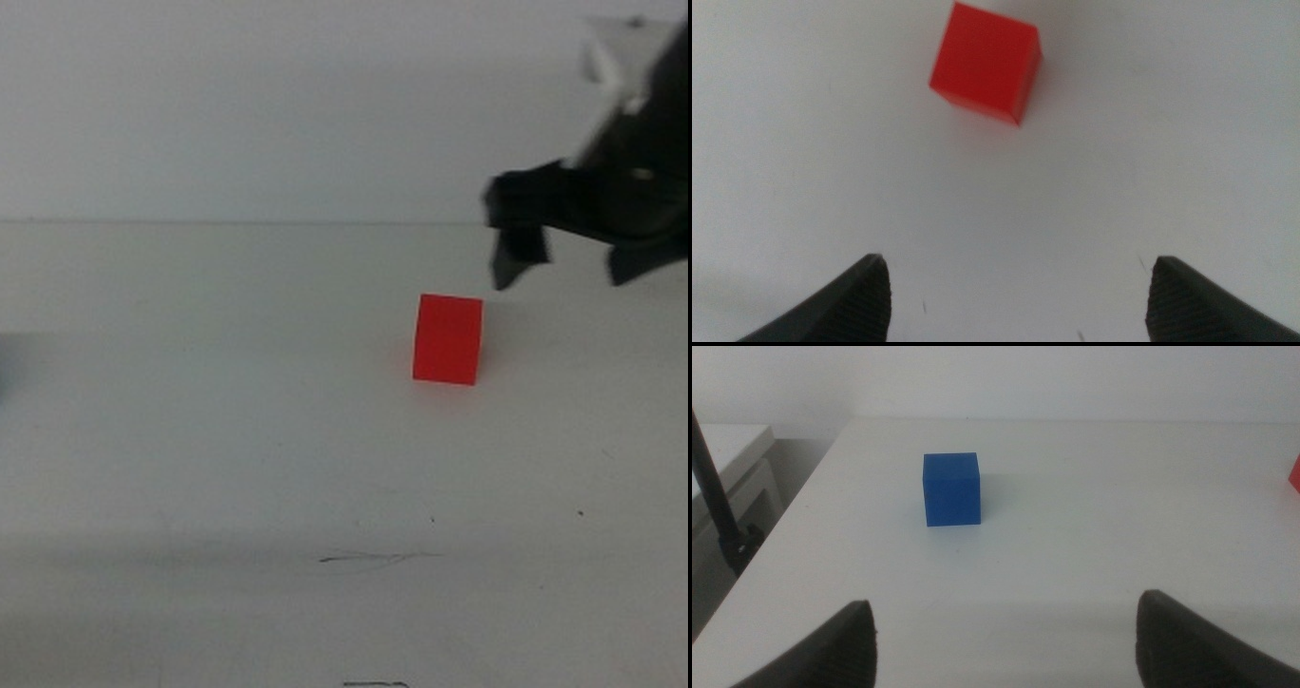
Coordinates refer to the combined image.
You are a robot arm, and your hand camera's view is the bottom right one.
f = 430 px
1. how far forward along the approach axis is the blue cube at (952, 488) relative to the finger tips
Give it in centimeters.
~26.2 cm.
2. How much do the fingers need to go left or right to get in line with the blue cube at (952, 488) in centimeters?
Left 4.2 cm.
